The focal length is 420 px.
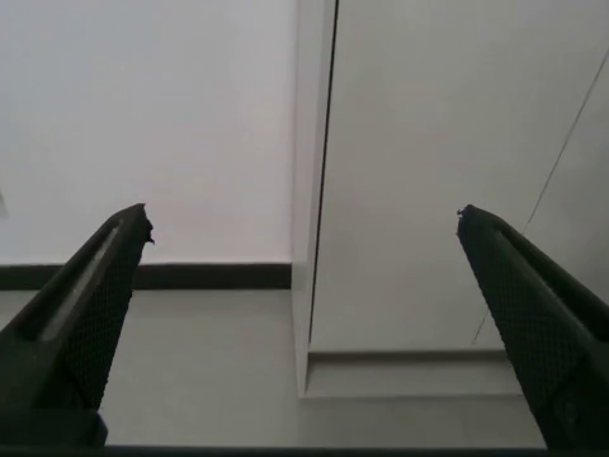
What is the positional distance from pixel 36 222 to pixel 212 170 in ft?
0.926

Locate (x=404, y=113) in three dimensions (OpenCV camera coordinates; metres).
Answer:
(0.075, -0.087, 0.322)

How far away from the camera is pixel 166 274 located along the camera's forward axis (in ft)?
2.139

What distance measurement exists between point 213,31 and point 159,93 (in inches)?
3.99

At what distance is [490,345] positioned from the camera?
52.8 cm

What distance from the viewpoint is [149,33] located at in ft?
1.534

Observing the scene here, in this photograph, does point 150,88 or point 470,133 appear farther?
point 150,88

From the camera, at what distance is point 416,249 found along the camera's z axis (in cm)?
40.6

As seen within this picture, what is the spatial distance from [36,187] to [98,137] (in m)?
0.127

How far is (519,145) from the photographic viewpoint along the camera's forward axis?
34.9 cm

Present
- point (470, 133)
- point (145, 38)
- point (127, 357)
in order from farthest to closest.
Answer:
point (127, 357)
point (145, 38)
point (470, 133)

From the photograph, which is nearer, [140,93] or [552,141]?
[552,141]

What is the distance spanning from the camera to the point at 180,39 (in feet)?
1.556

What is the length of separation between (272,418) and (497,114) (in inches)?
17.37

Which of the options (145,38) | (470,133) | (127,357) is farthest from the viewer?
(127,357)

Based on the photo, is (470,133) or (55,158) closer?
(470,133)

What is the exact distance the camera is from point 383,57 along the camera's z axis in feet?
0.968

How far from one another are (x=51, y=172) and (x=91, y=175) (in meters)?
0.055

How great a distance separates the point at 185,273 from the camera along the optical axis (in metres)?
0.655

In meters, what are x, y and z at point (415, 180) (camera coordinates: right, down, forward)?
(0.093, -0.040, 0.359)

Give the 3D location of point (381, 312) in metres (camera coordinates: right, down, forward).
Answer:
(0.082, 0.092, 0.457)

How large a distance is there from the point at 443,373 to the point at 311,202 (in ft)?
1.261

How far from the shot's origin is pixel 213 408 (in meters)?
0.543
